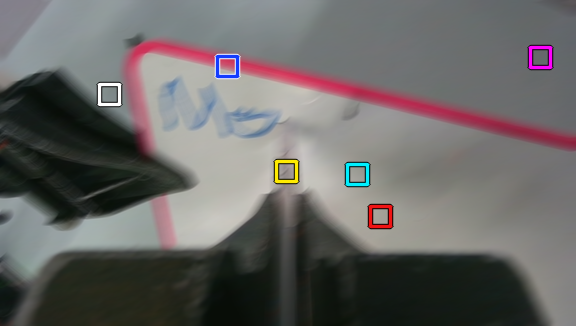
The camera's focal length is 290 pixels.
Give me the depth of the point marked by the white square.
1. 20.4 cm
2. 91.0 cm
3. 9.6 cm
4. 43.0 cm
4. 43.0 cm

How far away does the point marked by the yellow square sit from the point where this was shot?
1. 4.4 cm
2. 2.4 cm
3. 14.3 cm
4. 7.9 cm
3. 14.3 cm

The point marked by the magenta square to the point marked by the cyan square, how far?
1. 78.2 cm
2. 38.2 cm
2. 38.2 cm

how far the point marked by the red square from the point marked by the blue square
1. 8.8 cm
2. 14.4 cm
2. 14.4 cm

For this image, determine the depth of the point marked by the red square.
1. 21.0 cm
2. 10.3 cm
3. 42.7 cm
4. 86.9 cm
1. 21.0 cm

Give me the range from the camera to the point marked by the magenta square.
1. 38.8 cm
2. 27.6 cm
1. 38.8 cm

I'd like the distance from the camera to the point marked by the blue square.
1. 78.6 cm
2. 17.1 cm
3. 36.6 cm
2. 17.1 cm

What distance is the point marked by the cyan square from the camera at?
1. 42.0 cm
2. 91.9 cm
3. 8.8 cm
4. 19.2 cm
4. 19.2 cm

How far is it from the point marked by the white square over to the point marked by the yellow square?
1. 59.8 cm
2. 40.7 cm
2. 40.7 cm

